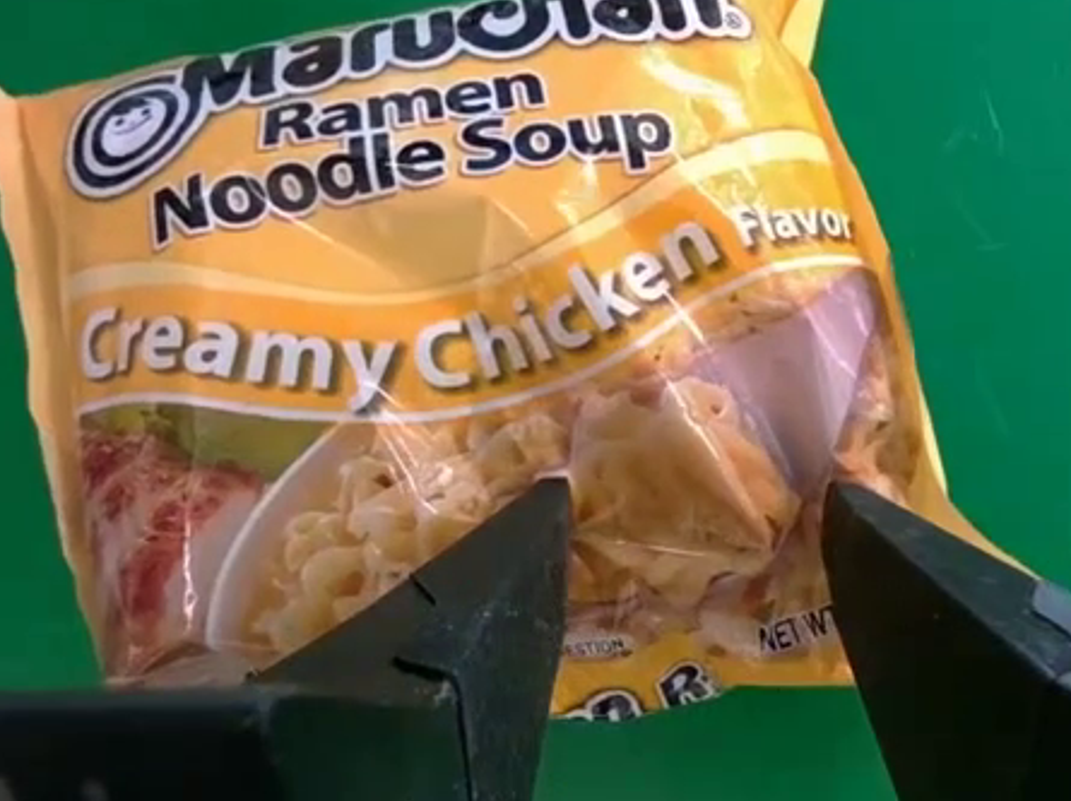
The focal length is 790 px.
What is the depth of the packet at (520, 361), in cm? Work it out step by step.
True span ~ 11.5 cm
Opposite edges: (41, 443), (895, 298)
Apparent span = sqrt((895 - 41)**2 + (443 - 298)**2) = 866 px
Depth = focal length * true span / apparent span = 790 * 11.5 / 866 = 10.5 cm
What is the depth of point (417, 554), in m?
0.097
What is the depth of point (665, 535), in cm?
10.0
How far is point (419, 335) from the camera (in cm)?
9.9
